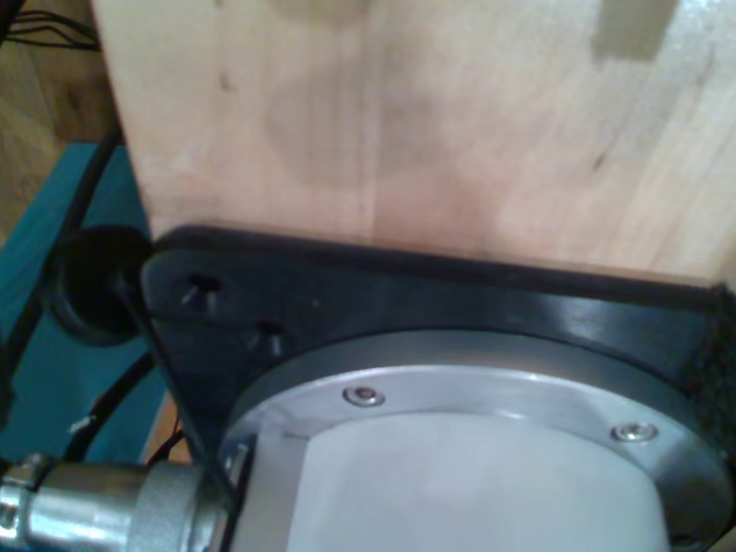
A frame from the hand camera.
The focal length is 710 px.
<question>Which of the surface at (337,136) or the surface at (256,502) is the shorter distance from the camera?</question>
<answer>the surface at (337,136)</answer>
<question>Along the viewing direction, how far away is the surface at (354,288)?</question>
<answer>about 13.1 centimetres</answer>
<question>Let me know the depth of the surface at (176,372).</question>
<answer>about 15.9 centimetres</answer>
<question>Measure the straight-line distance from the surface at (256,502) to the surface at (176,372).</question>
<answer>about 3.5 centimetres</answer>
